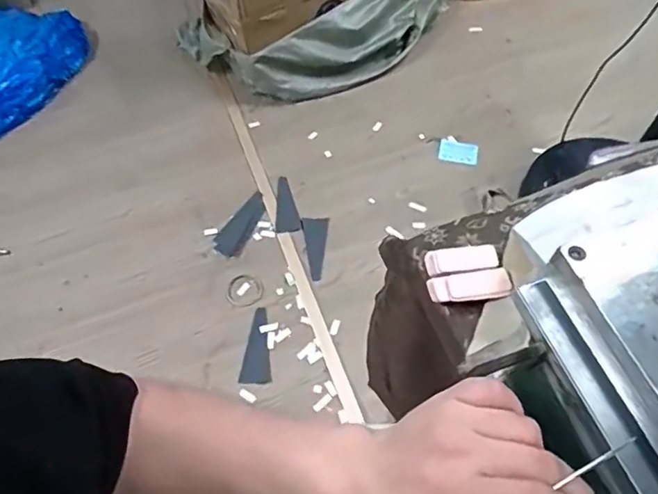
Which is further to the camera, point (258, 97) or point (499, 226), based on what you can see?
point (258, 97)

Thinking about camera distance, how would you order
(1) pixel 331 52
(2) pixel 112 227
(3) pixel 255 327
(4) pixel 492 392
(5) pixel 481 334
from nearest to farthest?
(4) pixel 492 392 → (5) pixel 481 334 → (3) pixel 255 327 → (2) pixel 112 227 → (1) pixel 331 52

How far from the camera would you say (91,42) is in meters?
1.697

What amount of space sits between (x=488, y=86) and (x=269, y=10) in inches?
25.48

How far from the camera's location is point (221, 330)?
1256 mm

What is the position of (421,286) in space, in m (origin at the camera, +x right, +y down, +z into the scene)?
(0.082, 0.035, 0.480)

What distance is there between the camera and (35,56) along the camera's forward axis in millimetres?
1596

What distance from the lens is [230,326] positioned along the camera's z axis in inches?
49.61

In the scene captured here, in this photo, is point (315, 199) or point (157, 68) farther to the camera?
point (157, 68)

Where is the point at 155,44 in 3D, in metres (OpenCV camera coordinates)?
(-0.546, -0.639, 1.694)

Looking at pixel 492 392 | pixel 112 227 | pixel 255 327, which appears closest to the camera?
pixel 492 392

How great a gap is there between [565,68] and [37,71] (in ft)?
5.150

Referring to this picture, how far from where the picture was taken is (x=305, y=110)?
1.639 m

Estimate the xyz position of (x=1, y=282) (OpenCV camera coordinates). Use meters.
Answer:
(-0.839, 0.090, 1.362)

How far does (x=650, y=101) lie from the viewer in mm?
1504

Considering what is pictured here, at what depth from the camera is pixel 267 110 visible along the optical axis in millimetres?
1640

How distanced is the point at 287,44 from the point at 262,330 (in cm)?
80.6

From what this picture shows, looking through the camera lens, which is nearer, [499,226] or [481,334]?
[481,334]

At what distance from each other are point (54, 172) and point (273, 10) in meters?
0.751

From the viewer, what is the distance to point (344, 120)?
63.43 inches

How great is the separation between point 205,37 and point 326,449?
1.406 metres

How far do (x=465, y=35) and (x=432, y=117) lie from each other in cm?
32.7

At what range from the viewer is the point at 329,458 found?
363 millimetres
